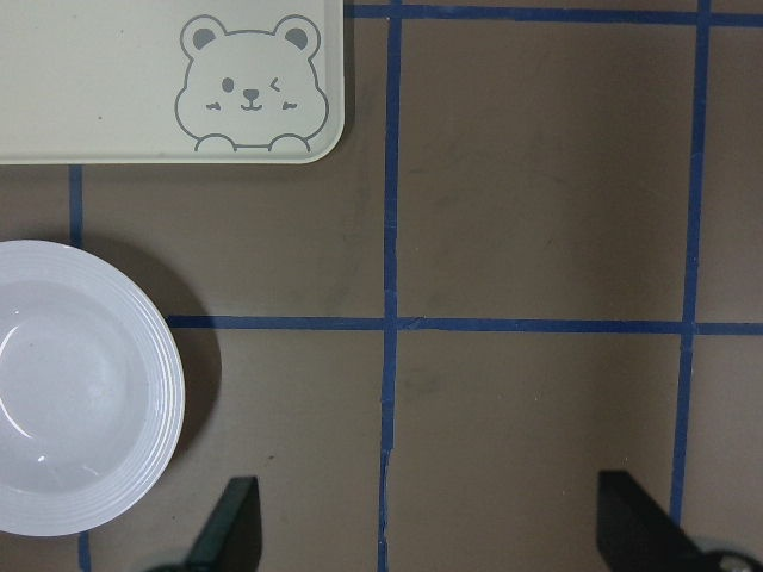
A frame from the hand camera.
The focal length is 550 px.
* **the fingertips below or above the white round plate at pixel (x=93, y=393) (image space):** Below.
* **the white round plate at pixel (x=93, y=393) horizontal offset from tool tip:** 23.8 cm left.
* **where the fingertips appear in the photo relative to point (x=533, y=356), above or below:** Below.
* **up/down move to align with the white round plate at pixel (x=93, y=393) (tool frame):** 5.0 cm down.
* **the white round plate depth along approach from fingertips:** 26.3 cm.
